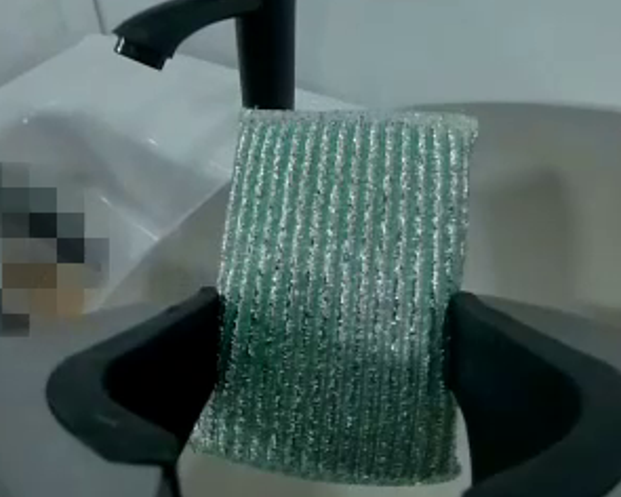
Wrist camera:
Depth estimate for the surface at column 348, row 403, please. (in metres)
0.092

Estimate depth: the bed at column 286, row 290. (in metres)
bed not found

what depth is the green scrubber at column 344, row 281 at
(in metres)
0.091

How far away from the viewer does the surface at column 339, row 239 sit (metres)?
0.092

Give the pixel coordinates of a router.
no router visible

